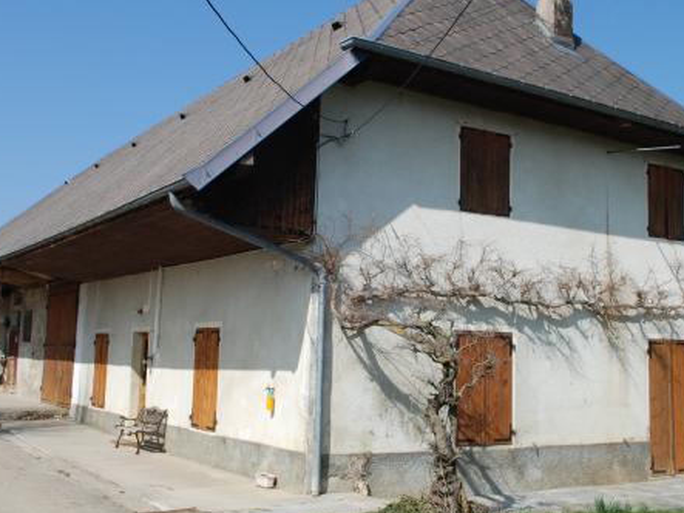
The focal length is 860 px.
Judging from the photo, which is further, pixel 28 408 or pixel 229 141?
pixel 28 408

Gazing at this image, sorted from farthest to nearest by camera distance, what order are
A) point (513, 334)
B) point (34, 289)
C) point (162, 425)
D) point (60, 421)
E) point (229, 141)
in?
1. point (34, 289)
2. point (60, 421)
3. point (162, 425)
4. point (513, 334)
5. point (229, 141)

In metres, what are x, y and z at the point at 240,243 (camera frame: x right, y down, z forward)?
(-1.39, -0.18, 11.86)

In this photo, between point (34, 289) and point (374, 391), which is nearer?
point (374, 391)

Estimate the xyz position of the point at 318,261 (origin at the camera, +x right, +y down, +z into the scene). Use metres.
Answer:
(-0.28, 0.06, 10.64)

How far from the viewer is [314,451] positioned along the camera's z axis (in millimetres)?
10270

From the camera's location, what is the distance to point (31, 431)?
55.0ft

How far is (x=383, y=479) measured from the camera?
35.4 ft

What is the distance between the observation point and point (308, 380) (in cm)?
1058

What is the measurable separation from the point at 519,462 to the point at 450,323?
2353 mm

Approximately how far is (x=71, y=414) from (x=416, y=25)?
488 inches

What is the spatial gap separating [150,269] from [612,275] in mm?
8038

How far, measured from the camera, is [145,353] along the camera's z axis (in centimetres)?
1641

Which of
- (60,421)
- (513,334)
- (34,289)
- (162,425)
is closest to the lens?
(513,334)

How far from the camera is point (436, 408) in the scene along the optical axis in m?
9.72

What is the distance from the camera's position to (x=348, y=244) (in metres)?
10.9

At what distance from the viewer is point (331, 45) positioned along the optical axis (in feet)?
42.1

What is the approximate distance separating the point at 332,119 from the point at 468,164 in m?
2.28

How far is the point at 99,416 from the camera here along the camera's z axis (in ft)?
58.2

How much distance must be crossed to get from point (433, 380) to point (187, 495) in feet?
11.0

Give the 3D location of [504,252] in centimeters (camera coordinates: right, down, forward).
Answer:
(231, -6, 1221)

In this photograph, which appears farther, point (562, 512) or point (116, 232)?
point (116, 232)

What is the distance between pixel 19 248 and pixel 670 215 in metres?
12.9
